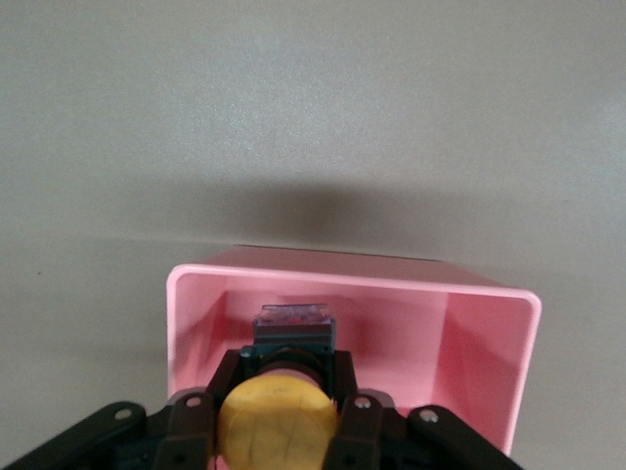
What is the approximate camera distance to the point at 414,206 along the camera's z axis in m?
0.211

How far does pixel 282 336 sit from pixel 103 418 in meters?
0.069

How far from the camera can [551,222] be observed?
0.215 metres

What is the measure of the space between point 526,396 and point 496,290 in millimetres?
131

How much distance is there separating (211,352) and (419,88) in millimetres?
176

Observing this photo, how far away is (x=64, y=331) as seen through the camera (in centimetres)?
21.8

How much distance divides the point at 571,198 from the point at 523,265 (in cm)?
4.6

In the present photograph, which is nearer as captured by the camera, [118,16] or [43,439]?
[118,16]

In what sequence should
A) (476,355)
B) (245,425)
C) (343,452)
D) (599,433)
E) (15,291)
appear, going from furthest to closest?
(599,433) → (15,291) → (476,355) → (245,425) → (343,452)

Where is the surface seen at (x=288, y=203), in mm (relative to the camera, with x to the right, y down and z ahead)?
(-15, -18, 208)

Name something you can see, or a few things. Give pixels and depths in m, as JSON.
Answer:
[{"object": "yellow button", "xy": [279, 426], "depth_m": 0.113}]

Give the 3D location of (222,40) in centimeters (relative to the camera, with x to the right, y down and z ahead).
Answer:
(-4.7, -10.0, 19.2)

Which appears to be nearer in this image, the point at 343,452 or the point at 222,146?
the point at 343,452

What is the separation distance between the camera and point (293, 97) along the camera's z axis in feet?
0.651

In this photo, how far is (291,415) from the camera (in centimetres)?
11.3

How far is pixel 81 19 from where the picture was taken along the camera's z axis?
188 mm

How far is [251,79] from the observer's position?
0.196 m

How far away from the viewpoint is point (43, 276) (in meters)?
0.211
